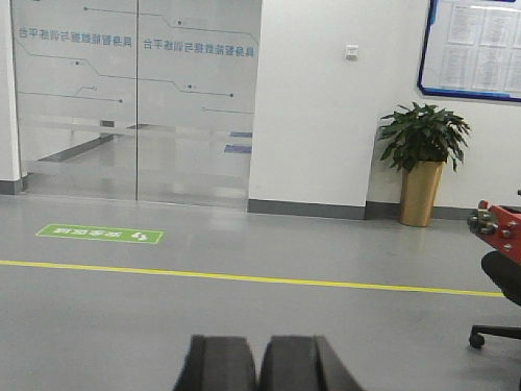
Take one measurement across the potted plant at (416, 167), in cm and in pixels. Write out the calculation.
Actual span ≈ 95.2 cm
Edge pixels: (405, 223), (429, 104)
Span in pixels = √((429 - 405)² + (223 - 104)²) = 121 px
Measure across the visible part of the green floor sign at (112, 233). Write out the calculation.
Actual span ≈ 77.7 cm
Edge pixels: (41, 229), (161, 237)
Span in pixels = √((161 - 41)² + (237 - 229)²) = 120 px
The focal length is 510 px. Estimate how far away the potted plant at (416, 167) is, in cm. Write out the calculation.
Depth = focal length × actual span / span in pixels = 510 × 95.2 / 121 = 401.3 cm
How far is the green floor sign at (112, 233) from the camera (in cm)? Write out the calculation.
Depth = focal length × actual span / span in pixels = 510 × 77.7 / 120 = 330.2 cm
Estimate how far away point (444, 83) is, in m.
4.21
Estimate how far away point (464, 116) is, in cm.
427.7
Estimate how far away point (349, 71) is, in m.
4.00
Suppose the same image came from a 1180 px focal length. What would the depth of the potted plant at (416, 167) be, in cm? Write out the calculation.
Depth = focal length × actual span / span in pixels = 1180 × 95.2 / 121 = 928.4 cm
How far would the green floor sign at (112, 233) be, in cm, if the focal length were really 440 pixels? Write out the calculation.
Depth = focal length × actual span / span in pixels = 440 × 77.7 / 120 = 284.9 cm
